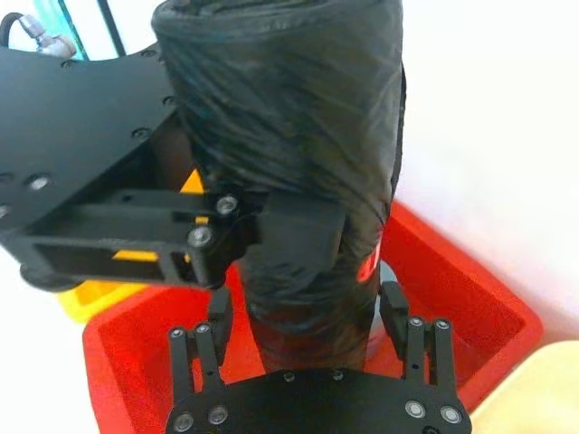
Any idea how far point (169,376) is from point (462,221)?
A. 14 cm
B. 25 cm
B
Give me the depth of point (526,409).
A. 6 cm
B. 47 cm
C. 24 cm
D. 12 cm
C
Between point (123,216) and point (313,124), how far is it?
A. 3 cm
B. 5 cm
B
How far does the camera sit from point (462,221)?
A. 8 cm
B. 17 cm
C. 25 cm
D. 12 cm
C
